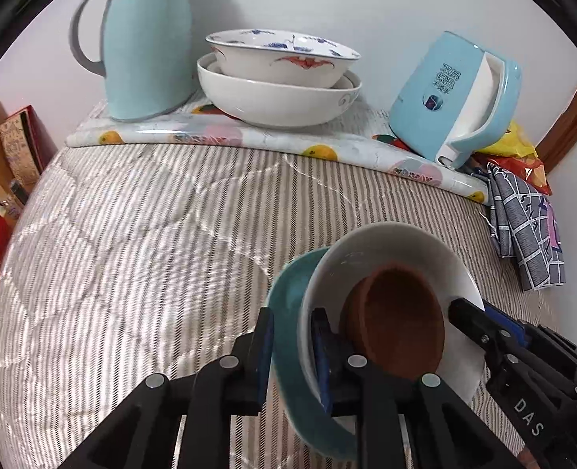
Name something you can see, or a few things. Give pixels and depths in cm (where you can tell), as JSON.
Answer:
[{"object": "teal plate", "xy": [295, 295], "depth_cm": 14.3}, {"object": "light-blue thermos jug", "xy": [144, 45]}, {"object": "fruit-print mat", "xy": [255, 140], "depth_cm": 23.6}, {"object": "brown bowl", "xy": [398, 315], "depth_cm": 11.7}, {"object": "white bowl", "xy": [379, 248], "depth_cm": 13.1}, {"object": "blue kettle", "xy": [454, 96], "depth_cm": 21.8}]

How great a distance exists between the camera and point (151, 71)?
0.207 metres

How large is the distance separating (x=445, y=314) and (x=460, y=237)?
0.565 feet

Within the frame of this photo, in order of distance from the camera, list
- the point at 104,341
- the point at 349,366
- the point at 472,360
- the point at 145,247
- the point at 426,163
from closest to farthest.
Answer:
the point at 349,366 < the point at 472,360 < the point at 104,341 < the point at 145,247 < the point at 426,163

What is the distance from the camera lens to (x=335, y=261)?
0.115m

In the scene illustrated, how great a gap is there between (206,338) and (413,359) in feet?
0.439

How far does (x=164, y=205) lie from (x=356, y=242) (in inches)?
6.60

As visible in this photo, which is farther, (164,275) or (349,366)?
(164,275)

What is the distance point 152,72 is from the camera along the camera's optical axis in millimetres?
209

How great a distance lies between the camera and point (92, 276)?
0.506ft

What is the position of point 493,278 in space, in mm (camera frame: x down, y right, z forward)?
(51, 266, 229)

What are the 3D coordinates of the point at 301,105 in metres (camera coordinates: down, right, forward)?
(-0.122, 0.012, 0.206)

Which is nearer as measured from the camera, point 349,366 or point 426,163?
point 349,366

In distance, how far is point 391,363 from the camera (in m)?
0.106

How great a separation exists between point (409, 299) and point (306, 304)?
0.064 m

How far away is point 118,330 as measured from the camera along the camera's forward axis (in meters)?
0.140

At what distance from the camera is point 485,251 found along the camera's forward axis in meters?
0.248

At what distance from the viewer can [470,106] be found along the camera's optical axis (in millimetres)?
206
